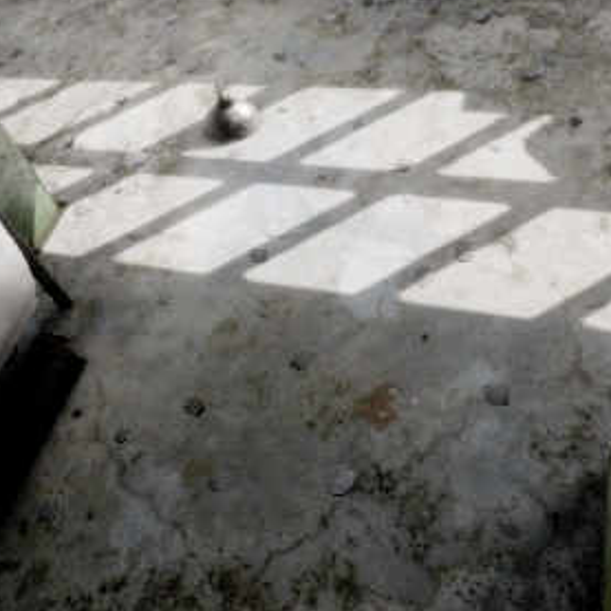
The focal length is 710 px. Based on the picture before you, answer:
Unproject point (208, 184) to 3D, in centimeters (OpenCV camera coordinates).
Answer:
(-93, -117, 657)

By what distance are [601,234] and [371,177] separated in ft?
6.33

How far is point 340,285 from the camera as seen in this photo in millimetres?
5637

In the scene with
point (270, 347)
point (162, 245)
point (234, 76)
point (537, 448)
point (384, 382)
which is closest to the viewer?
point (537, 448)

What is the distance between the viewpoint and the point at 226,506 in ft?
15.9

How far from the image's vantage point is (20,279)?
447cm

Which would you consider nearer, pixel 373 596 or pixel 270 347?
pixel 373 596

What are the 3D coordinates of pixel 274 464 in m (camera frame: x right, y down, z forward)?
(-0.22, 1.05, 4.94)

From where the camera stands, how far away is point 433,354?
5.15 meters

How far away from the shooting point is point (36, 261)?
219 inches

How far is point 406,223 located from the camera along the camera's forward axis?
5.84m

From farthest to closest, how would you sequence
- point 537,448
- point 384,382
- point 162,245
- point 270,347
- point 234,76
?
point 234,76 → point 162,245 → point 270,347 → point 384,382 → point 537,448

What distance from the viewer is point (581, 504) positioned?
14.5ft

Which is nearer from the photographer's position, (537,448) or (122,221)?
(537,448)

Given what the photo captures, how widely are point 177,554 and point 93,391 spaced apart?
1487 millimetres

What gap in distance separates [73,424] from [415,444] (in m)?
2.56

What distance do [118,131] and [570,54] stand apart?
4.60m

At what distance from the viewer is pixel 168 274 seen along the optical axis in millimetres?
6054

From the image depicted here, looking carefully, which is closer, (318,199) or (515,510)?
(515,510)

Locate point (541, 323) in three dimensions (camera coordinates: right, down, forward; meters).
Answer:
(1.67, 0.10, 5.12)

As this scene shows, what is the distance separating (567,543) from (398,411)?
1.28 meters

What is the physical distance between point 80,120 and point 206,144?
1681mm

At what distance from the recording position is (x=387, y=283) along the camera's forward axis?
5.56 metres
